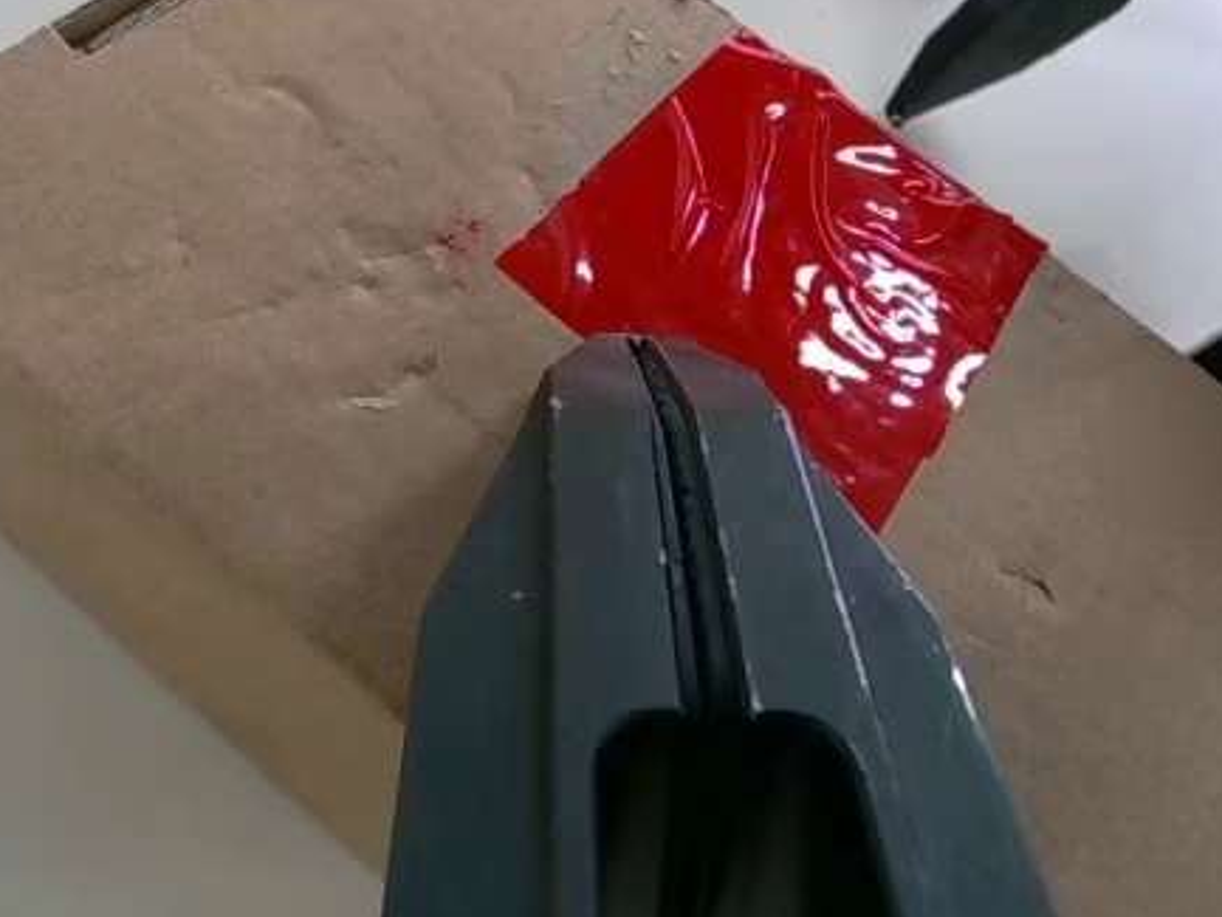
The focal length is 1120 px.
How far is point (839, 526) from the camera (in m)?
0.07
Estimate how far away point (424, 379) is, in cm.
10.2
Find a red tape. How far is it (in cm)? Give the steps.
Location: (766, 227)
Edges: (617, 146), (963, 385)
Size in pixels = sqrt((963 - 617)^2 + (385 - 146)^2) = 421 px
Physical size: about 4.5 cm
Depth = focal length * physical size / size in pixels = 1120 * 4.5 / 421 = 12.0 cm
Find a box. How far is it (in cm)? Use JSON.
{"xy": [187, 311], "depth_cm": 9.8}
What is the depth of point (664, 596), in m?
0.06
